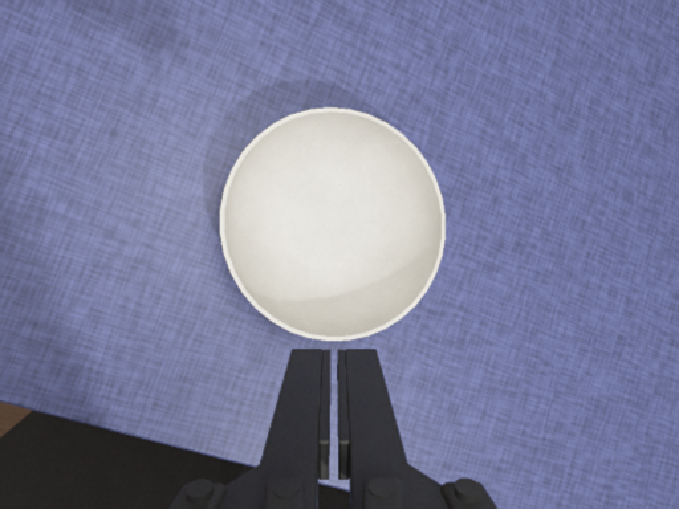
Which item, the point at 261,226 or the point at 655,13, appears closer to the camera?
the point at 261,226

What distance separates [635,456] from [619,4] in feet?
1.581

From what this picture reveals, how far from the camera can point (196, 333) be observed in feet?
1.333

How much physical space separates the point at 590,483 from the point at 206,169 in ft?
1.609

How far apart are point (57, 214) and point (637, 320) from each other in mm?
564

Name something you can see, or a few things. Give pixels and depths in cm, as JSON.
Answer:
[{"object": "bowl", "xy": [332, 224], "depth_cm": 43.4}]

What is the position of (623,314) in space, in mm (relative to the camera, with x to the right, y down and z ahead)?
(301, 64, 521)

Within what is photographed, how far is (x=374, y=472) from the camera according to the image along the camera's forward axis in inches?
3.71

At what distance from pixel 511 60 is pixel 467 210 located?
0.158 metres

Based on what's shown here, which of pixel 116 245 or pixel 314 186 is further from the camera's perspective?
pixel 314 186

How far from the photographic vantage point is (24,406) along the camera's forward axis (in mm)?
373

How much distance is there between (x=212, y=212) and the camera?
0.411 m

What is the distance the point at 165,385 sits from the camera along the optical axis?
15.72 inches

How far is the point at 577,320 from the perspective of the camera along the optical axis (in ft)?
1.657

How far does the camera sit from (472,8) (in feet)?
1.569

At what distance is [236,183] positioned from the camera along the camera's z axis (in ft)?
1.227

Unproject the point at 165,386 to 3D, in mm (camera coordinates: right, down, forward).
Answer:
(-142, 107, 399)

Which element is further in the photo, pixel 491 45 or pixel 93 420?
pixel 491 45
